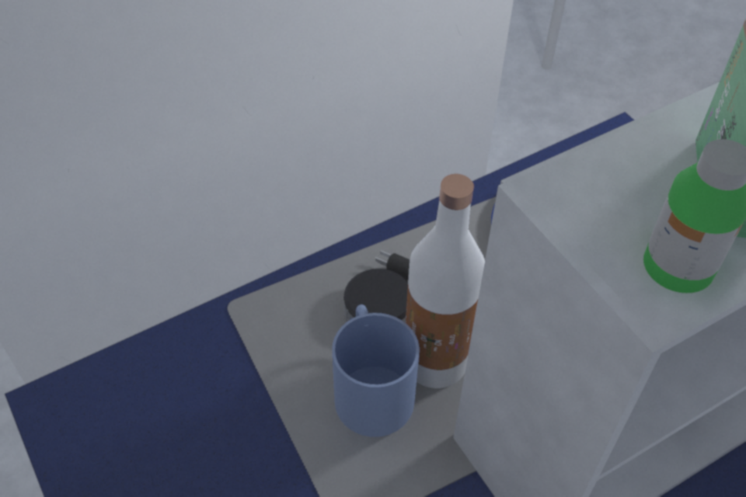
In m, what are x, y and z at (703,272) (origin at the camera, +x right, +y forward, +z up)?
(0.215, 0.568, -0.016)

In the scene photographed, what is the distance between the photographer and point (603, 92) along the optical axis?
235.8 cm

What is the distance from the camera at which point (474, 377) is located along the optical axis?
0.837m

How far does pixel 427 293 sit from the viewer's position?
0.869 metres

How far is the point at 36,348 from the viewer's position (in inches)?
56.00

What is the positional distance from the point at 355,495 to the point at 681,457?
1.162 ft

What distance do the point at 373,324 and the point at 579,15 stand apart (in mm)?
1897

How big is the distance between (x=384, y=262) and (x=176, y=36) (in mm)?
407

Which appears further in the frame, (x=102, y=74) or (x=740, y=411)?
(x=102, y=74)

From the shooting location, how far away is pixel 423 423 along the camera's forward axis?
38.34 inches

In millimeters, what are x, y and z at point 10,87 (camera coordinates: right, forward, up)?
(-445, 1069, 198)

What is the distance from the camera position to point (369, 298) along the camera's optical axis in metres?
1.037

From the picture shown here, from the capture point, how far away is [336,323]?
1.057 metres

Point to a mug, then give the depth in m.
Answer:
(374, 362), 1.007 m

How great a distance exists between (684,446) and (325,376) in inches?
15.93

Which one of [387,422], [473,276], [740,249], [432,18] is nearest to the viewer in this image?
[740,249]

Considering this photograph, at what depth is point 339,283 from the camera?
1.094 metres

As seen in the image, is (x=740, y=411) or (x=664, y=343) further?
(x=740, y=411)
